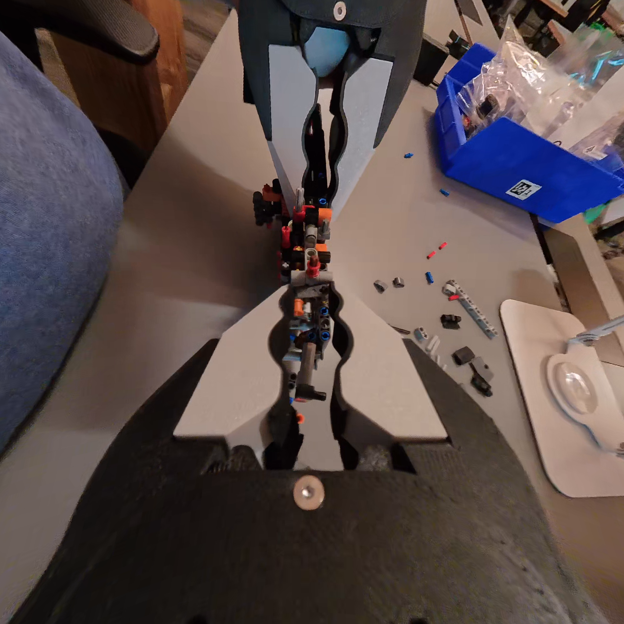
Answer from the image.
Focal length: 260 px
- the spot at pixel (33, 396) vs the spot at pixel (263, 39) depth delta: 3 cm
- the spot at pixel (191, 72) vs the spot at pixel (558, 250) depth delta: 92 cm
- the spot at pixel (104, 355) vs the spot at pixel (4, 180) depth delta: 7 cm
